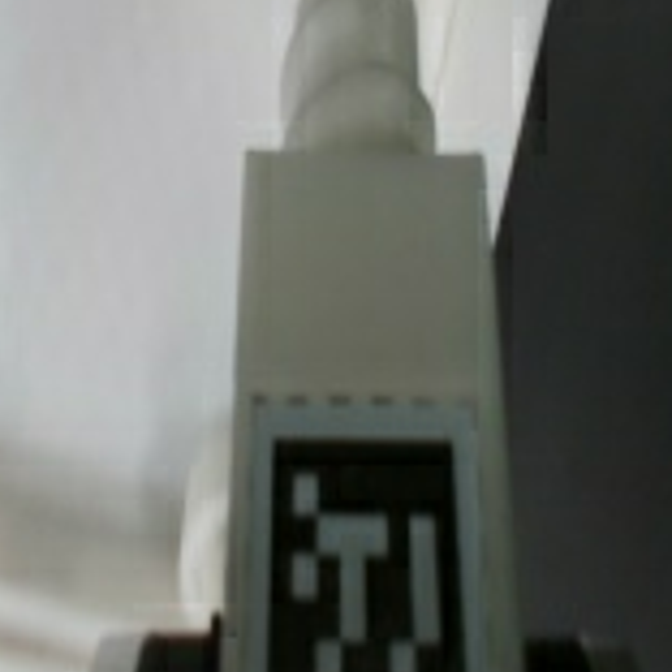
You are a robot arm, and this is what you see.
[INFO] point [131, 467] depth (m): 0.21
[INFO] depth to point [10, 196] (m): 0.19
[INFO] point [49, 170] camera distance (m): 0.18
